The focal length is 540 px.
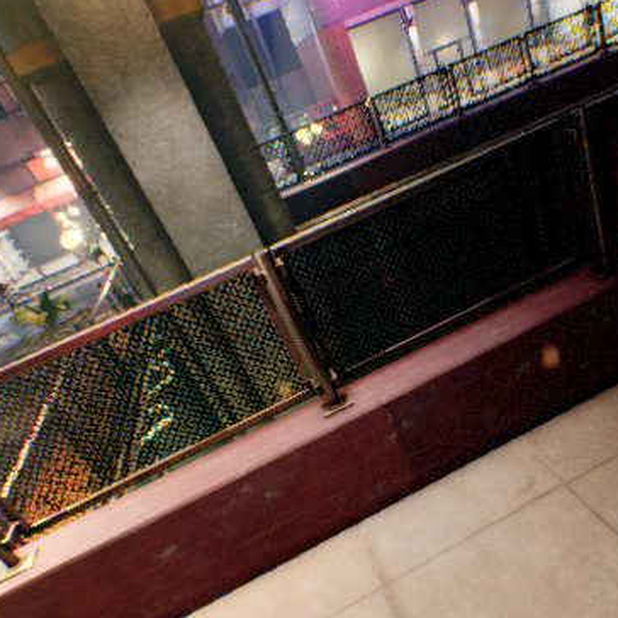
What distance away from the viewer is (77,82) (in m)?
10.6

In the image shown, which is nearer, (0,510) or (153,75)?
(0,510)

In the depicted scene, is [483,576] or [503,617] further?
[483,576]

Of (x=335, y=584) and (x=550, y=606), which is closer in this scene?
(x=550, y=606)

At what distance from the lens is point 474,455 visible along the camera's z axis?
4265mm

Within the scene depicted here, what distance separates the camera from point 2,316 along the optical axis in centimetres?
2234

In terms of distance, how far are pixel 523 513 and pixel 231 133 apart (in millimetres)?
9391

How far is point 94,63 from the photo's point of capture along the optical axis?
10.2 meters

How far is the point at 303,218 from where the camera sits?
14384mm

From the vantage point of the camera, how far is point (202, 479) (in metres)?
4.05

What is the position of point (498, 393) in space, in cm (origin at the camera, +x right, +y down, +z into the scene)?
(154, 68, 413)

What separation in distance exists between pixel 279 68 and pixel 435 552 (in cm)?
3412

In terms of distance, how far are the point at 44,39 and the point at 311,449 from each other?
9.22 m

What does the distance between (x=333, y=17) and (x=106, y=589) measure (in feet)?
76.7

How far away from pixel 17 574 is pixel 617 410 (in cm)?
465

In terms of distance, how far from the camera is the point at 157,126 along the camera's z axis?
10588mm

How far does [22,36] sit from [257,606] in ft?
32.5

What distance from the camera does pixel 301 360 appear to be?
4187 mm

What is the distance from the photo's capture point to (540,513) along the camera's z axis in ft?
11.5

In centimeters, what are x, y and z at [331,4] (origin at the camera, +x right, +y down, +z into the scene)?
(120, -1163, 2290)

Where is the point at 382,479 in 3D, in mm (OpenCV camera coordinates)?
(605, 1372, 4155)

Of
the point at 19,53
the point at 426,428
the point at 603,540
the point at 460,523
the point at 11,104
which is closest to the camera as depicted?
the point at 603,540

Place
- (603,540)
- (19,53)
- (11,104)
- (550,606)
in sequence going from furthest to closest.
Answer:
(11,104)
(19,53)
(603,540)
(550,606)
